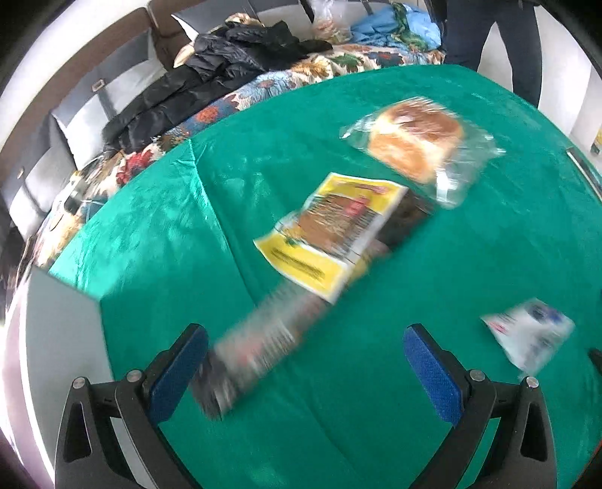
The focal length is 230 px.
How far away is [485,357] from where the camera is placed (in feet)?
0.361

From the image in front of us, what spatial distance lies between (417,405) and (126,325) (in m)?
0.243

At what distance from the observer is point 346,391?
121 mm

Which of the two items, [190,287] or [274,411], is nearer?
[274,411]

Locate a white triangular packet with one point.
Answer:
(531, 339)

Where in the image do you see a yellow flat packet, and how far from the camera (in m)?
(331, 233), 0.155 m

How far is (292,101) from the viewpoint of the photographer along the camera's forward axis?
11.05 inches

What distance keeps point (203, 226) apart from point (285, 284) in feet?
0.330

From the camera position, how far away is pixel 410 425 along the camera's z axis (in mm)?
103

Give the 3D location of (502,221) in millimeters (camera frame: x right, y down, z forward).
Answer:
(178, -34, 150)

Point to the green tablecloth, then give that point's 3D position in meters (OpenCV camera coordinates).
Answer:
[489,256], at (0.146, -0.002, 0.140)

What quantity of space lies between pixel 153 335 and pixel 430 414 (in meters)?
0.213

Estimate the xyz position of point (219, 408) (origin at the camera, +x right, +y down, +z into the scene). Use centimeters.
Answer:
(-5.3, 9.5, 11.8)

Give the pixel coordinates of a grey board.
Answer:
(57, 339)

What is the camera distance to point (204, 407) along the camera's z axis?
0.392 feet

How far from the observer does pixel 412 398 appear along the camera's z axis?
111mm

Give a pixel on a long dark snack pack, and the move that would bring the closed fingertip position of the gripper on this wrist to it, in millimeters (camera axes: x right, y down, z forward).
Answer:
(256, 342), offset (-28, 15, 1)

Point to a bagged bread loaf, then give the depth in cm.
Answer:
[418,143], 15.0 cm

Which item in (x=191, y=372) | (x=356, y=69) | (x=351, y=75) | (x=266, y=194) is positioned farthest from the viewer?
(x=356, y=69)

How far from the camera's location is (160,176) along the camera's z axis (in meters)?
0.252

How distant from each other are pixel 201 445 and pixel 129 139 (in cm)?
74.9

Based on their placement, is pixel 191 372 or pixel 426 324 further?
pixel 426 324

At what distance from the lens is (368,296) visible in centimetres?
14.6
